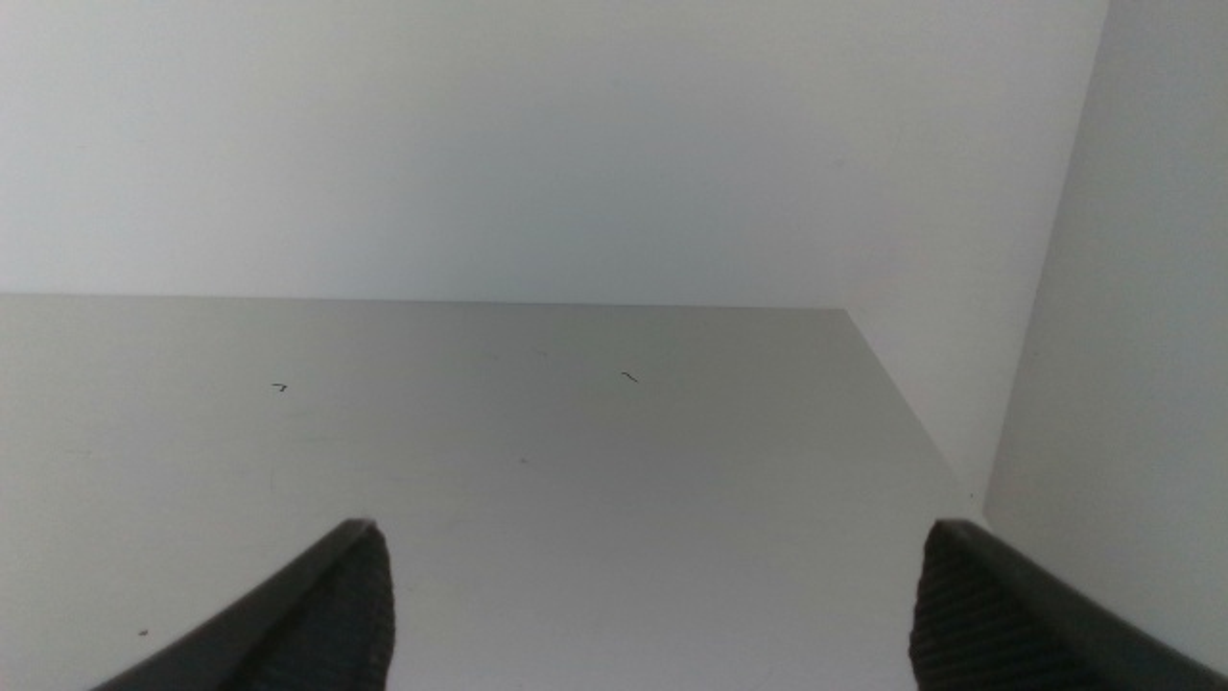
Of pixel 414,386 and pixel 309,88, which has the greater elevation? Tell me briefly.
Of pixel 414,386 and pixel 309,88, pixel 309,88 is higher.
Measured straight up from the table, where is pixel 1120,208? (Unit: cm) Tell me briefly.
Pixel 1120,208 is 11 cm above the table.
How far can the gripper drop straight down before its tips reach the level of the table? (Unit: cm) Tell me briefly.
The fingertips are 18 cm off the table.
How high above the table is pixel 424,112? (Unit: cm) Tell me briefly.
Pixel 424,112 is 14 cm above the table.
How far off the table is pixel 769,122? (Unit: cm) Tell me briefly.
Relative to the table, the height of pixel 769,122 is 15 cm.
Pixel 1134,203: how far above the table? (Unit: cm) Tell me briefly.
Measured up from the table, pixel 1134,203 is at 12 cm.
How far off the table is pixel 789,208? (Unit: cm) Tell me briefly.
Relative to the table, the height of pixel 789,208 is 8 cm.
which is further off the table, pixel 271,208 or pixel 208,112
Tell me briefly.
The one that's higher is pixel 208,112.
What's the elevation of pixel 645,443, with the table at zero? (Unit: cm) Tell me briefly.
Relative to the table, the height of pixel 645,443 is 0 cm.
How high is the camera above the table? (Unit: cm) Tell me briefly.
The camera is 26 cm above the table.
